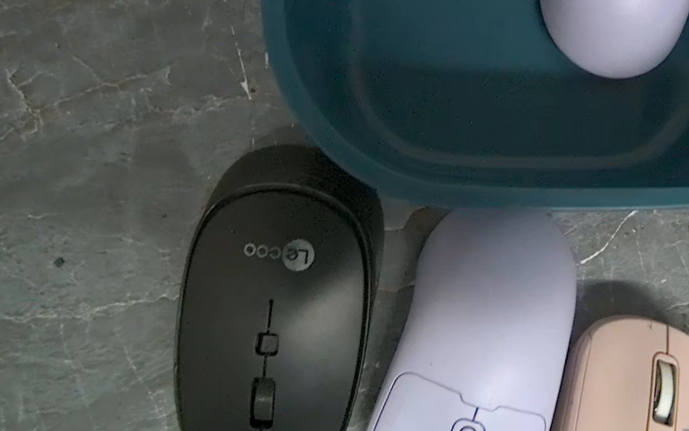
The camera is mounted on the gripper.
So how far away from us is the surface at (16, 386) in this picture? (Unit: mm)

Approximately 223 mm.

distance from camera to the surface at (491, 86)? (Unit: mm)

Approximately 198 mm.

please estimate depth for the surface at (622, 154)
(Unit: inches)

Approximately 7.4 in.

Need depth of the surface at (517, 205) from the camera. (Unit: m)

Approximately 0.137 m.

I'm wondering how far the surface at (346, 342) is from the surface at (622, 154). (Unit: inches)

Approximately 4.6 in.

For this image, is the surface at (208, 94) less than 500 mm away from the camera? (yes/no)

Yes.

